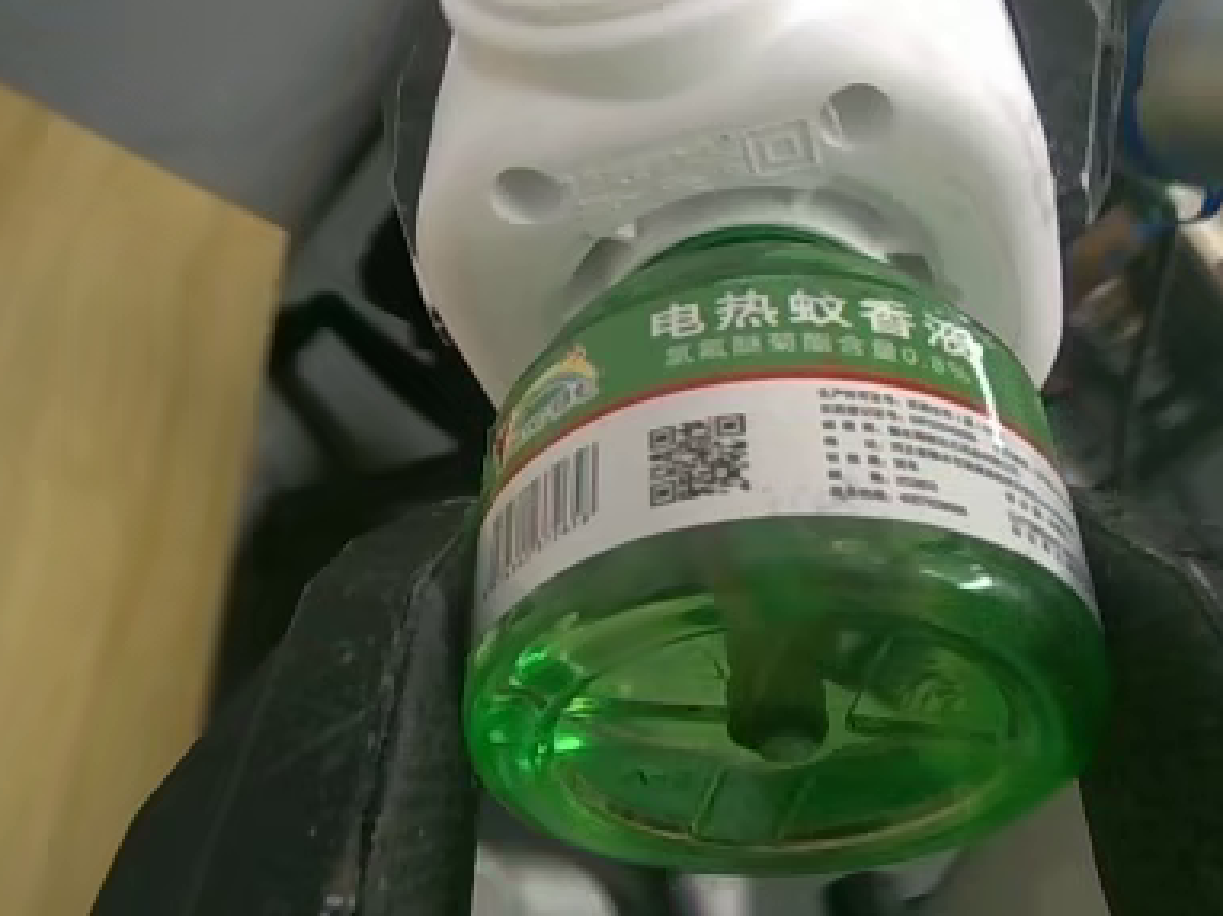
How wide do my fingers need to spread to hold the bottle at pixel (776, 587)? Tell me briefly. Just about 3.9 cm.
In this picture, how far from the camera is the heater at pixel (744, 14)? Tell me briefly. Depth: 9.1 cm.
